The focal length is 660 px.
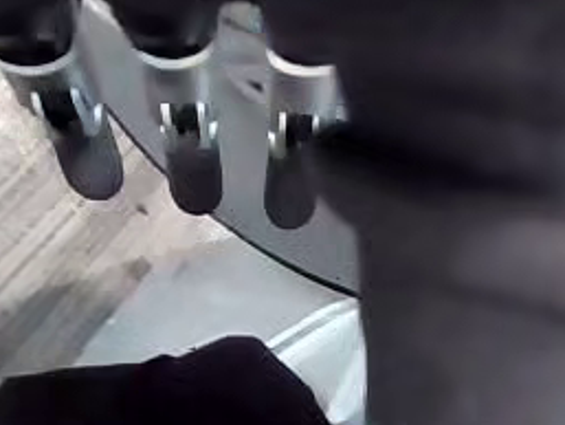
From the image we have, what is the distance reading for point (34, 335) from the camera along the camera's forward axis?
0.510m

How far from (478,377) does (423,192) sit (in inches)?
0.71

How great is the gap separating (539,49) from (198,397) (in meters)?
0.266

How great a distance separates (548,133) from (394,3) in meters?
0.014

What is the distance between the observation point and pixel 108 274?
1.849 ft

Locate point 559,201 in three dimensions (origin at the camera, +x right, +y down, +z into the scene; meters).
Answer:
(0.020, -0.001, 0.049)

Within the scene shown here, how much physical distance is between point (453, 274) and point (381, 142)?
0.012 m

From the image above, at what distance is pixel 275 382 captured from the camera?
0.931ft

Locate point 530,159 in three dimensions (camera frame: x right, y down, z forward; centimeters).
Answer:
(1.8, -0.3, 4.9)

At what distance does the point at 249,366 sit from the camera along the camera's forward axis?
0.293 meters

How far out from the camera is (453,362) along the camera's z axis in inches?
2.29

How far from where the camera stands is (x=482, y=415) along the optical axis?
0.059 meters

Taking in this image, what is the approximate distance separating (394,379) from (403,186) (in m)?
0.021

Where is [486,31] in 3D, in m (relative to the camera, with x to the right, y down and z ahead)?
(0.013, -0.011, 0.046)

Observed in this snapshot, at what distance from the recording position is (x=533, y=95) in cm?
4.6

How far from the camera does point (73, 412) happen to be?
30.5 cm

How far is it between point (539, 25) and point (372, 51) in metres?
0.011

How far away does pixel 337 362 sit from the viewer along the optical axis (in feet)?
1.089
